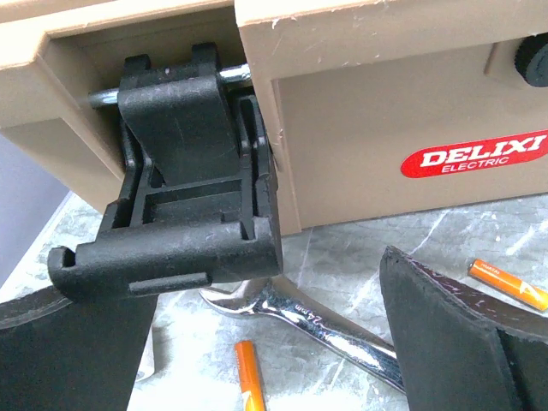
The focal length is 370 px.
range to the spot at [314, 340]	209 mm
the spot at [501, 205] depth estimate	238 mm
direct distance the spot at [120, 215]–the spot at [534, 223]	242 mm
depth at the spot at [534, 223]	227 mm
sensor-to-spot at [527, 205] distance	235 mm
